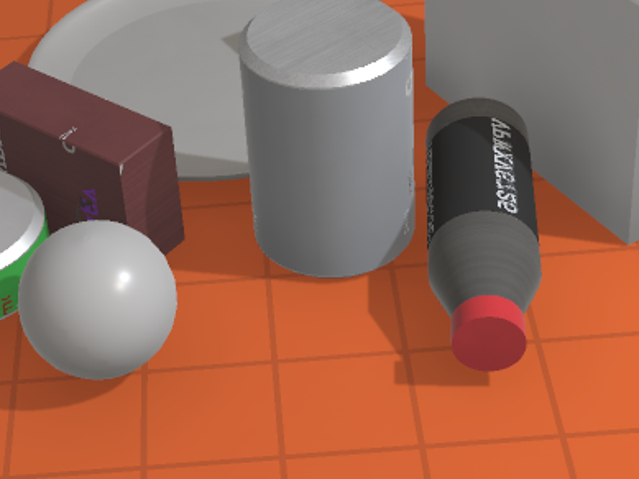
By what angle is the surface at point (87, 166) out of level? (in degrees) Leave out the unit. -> 90
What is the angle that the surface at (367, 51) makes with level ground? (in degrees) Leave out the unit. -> 0
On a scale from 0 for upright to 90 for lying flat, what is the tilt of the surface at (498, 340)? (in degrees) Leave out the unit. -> 0
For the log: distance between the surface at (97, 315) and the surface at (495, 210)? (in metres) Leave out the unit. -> 0.17
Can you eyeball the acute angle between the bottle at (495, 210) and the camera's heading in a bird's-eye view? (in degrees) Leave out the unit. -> 4
